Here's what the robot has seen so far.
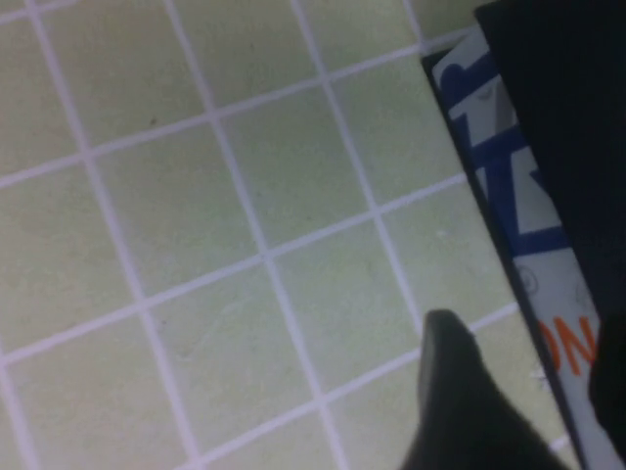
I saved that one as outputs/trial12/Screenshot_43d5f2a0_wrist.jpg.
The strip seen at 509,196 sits 19.8 centimetres from the camera.
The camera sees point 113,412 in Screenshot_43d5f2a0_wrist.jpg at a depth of 17.4 centimetres.
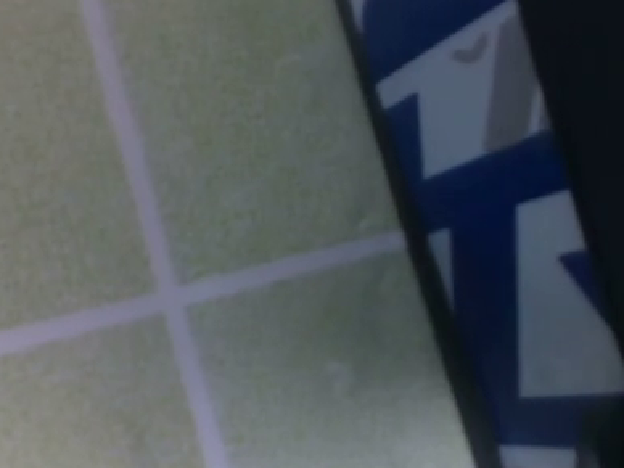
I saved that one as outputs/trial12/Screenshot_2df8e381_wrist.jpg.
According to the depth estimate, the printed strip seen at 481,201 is 12.9 centimetres from the camera.
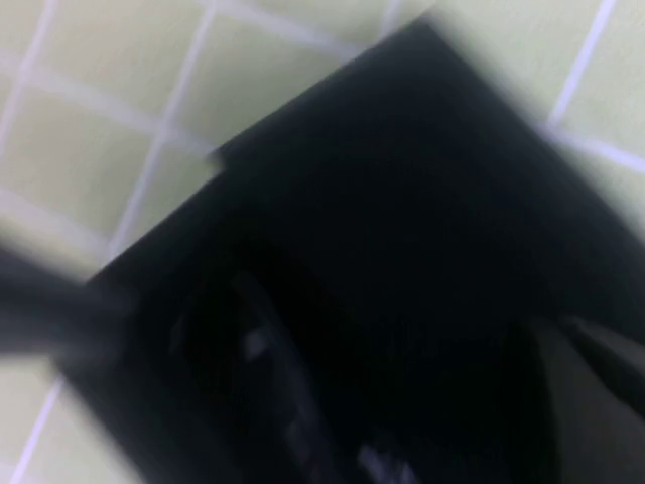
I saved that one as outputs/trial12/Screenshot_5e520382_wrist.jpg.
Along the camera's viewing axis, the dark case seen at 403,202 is 16.1 centimetres out.
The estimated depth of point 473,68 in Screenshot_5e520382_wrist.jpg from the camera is 15.7 centimetres.
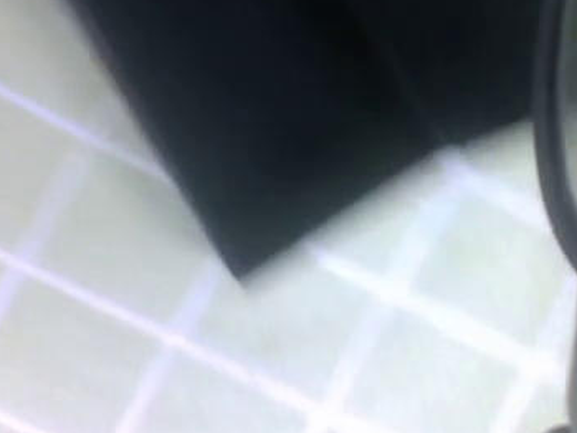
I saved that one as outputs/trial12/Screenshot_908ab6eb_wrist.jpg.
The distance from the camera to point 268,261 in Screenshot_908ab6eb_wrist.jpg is 28.5 centimetres.
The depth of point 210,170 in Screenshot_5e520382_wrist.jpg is 17.5 centimetres.
